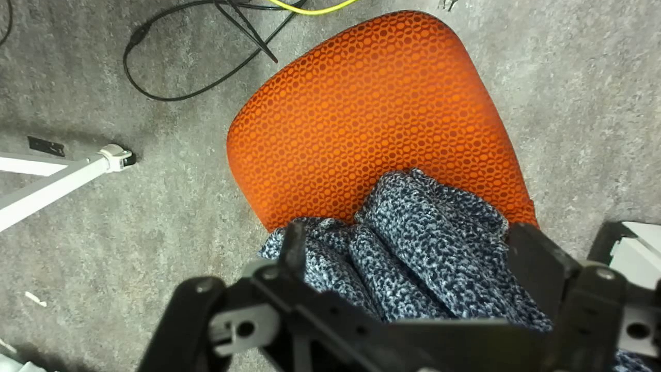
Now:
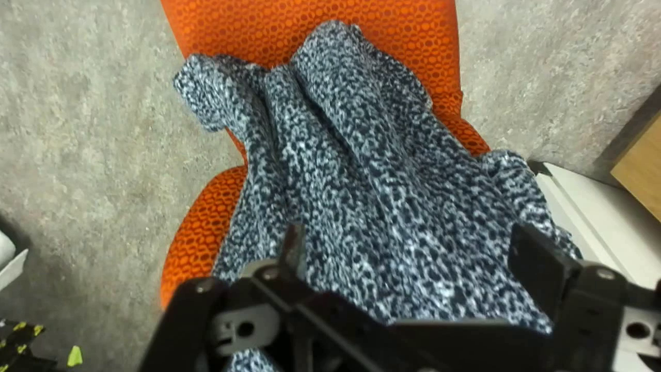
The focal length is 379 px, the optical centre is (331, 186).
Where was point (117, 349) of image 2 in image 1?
out of view
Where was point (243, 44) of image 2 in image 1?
[315, 203]
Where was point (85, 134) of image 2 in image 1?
[164, 281]
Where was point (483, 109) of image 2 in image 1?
[541, 184]
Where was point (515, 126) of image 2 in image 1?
[580, 193]
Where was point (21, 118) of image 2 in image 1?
[107, 278]
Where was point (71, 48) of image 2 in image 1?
[146, 210]
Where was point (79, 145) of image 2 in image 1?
[160, 292]
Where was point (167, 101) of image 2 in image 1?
[234, 237]
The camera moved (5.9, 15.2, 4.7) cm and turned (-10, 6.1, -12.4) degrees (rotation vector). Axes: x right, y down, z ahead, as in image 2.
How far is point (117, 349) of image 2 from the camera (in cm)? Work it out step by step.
Same point in image 1: out of view, so can't triangulate
Depth by eye ~ 220.9 cm
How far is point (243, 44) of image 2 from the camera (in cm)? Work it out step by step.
Same point in image 1: (315, 203)
Lens distortion: small
With the camera's turn undone = (315, 203) rotated by (10, -6.1, 12.4) degrees = (278, 128)
Disparity in y = 128 - 44 = 84 px
Pixels from centre = 128 - 186 = -58 px
Depth = (focal length * move down - pixels from centre * move ahead) / disparity = (379 * 15.2 - (-58) * 4.7) / 84 = (5760.8 - (-272.6)) / 84 = 6033.4 / 84 = 71.8 cm
